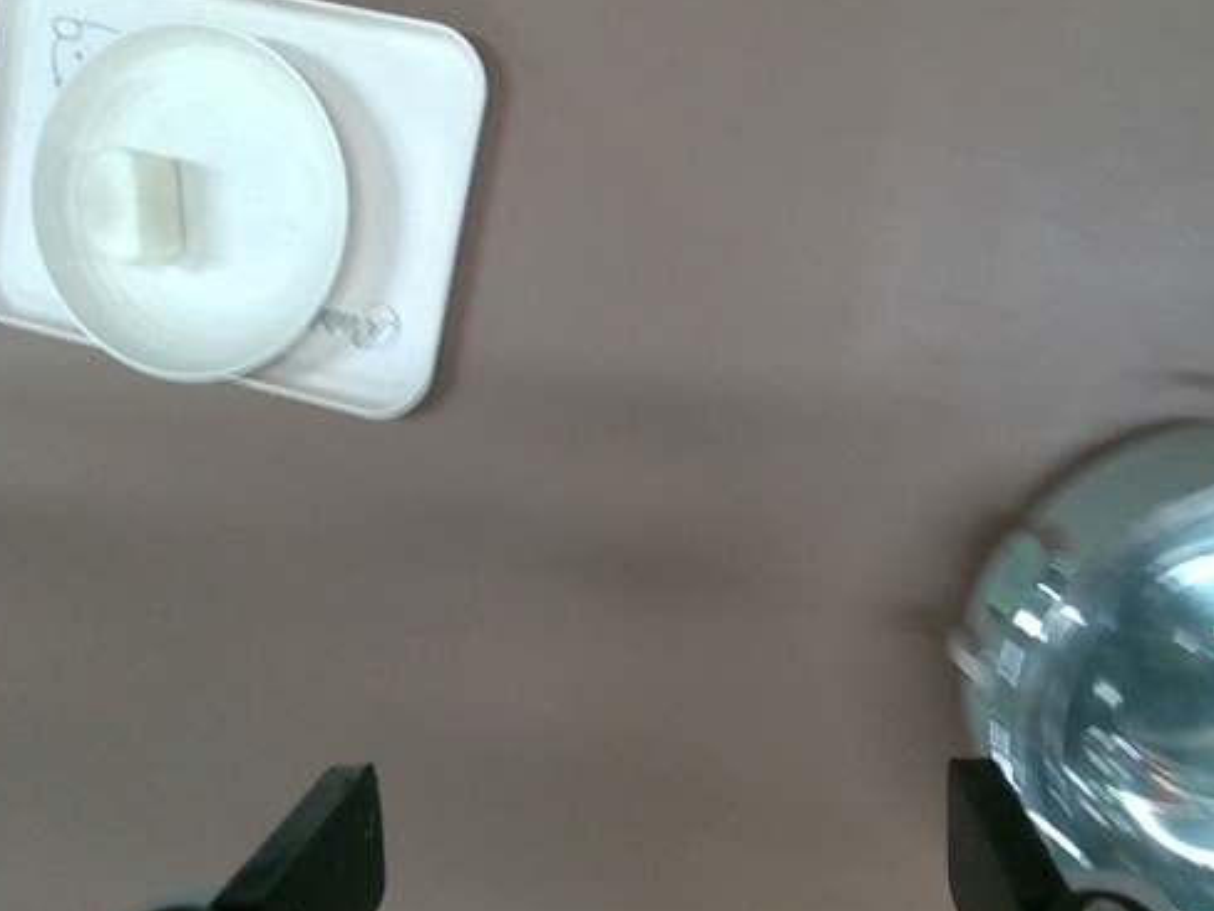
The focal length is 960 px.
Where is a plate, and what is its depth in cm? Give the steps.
Location: (194, 95)
Opposite edges: (191, 26), (191, 381)
Span in pixels = 381 - 26 = 355 px
True span: about 20.3 cm
Distance = focal length * true span / span in pixels = 960 * 20.3 / 355 = 54.9 cm
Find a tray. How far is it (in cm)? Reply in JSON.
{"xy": [400, 83], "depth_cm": 52.5}
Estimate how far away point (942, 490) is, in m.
0.508
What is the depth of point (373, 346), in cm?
54.4
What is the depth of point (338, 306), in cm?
54.5
